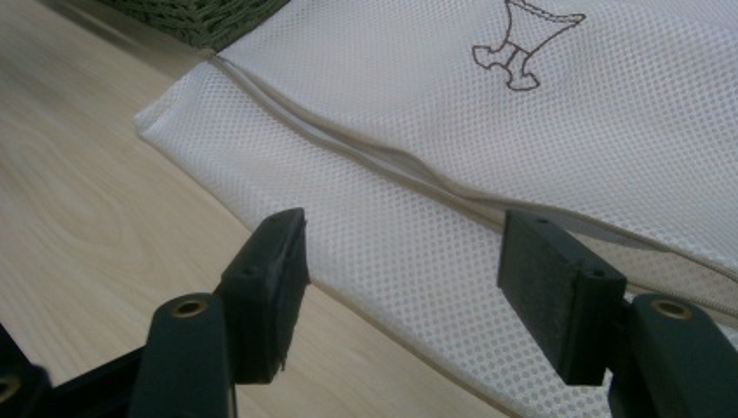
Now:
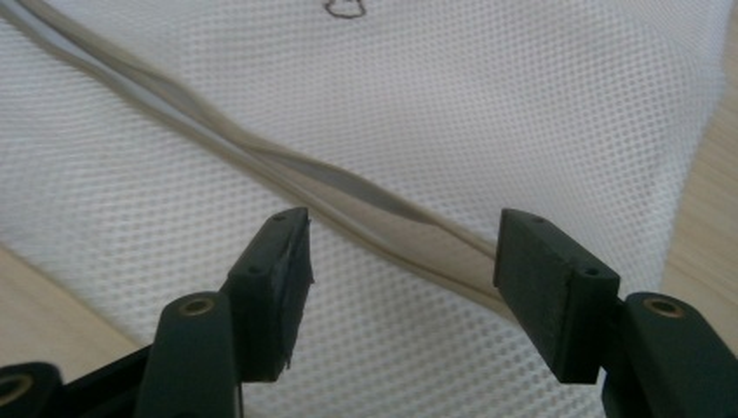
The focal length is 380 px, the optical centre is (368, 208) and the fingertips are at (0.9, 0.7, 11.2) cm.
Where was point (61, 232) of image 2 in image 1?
[328, 266]
